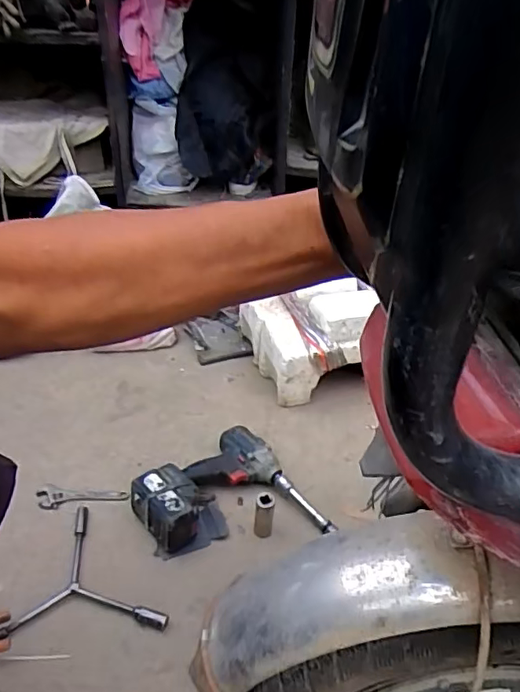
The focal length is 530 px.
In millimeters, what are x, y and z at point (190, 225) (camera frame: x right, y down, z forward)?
(-41, -70, 309)

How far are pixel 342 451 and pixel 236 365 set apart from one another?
315 millimetres

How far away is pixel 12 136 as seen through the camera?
1.11 metres

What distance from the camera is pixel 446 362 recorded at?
4.87 inches

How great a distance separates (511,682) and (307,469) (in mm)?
579

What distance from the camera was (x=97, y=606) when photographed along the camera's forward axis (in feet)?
2.32

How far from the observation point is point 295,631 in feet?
1.09

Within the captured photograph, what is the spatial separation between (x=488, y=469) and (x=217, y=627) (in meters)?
0.30

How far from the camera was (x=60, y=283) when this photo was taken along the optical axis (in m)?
0.32

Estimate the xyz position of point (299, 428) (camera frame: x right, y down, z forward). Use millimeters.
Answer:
(73, 153, 977)

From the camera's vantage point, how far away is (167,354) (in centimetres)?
115.7

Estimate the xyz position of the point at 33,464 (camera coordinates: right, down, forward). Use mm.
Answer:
(-375, 196, 874)

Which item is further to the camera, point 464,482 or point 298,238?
point 298,238

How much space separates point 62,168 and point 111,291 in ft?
3.12

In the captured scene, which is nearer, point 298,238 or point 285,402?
point 298,238

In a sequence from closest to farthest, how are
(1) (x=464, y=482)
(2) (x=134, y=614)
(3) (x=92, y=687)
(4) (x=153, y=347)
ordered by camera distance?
(1) (x=464, y=482) → (3) (x=92, y=687) → (2) (x=134, y=614) → (4) (x=153, y=347)

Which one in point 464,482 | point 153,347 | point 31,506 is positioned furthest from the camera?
point 153,347

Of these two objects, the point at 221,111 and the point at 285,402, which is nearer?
the point at 285,402

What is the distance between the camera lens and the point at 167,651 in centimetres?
66.9

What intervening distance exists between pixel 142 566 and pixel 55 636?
0.448 ft

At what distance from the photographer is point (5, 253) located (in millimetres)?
319

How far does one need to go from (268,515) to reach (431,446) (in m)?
0.67

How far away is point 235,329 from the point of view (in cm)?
123.8
